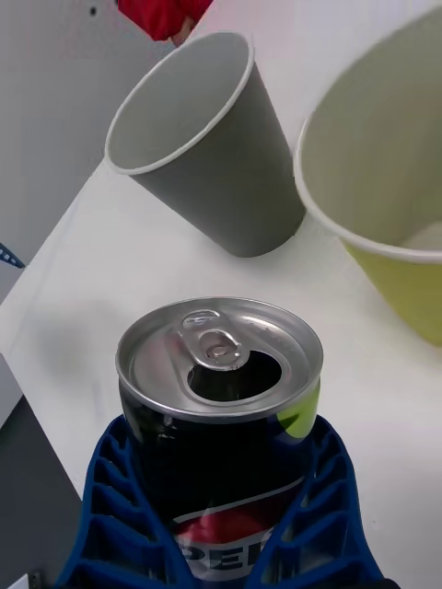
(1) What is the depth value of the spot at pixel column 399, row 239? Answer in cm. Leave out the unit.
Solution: 39.9
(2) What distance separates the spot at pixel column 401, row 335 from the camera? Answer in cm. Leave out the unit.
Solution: 38.3
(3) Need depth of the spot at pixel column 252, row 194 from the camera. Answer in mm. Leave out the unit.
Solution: 429
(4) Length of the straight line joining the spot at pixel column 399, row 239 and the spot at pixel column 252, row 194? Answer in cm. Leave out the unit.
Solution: 17.3
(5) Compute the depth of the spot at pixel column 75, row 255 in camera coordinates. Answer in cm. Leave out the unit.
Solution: 81.5
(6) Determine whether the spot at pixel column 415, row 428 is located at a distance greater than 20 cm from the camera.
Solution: yep
